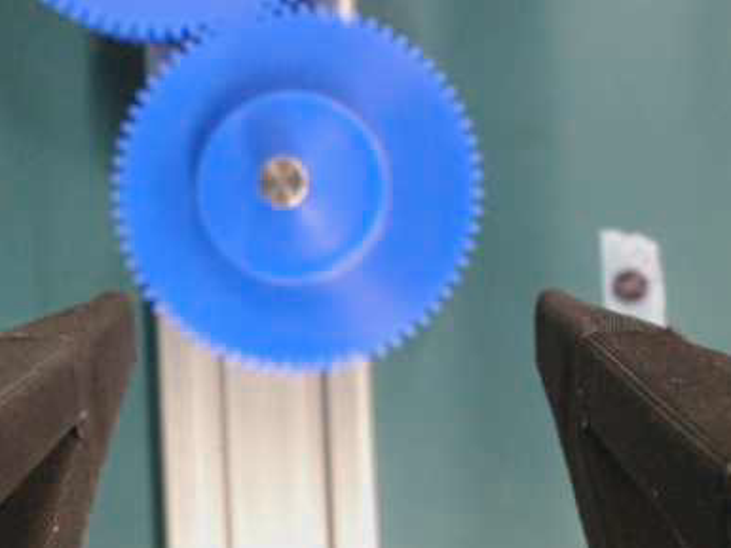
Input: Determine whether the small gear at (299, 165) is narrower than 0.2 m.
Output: yep
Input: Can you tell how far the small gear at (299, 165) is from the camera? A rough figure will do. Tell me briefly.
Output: It's 0.30 m away.
